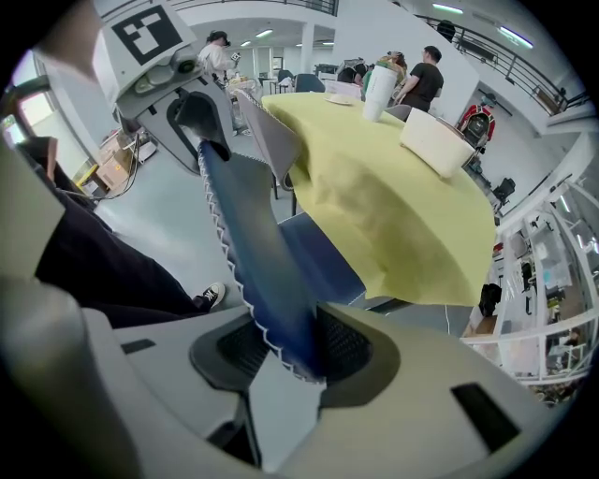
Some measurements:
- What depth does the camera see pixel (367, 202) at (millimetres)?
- 314 millimetres
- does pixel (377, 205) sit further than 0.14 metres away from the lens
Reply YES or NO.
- YES
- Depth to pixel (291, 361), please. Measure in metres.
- 0.061 metres
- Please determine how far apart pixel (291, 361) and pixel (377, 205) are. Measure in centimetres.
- 32.5 centimetres
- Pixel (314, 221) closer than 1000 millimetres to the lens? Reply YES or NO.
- YES
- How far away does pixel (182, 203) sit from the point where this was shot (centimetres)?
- 115.5 centimetres
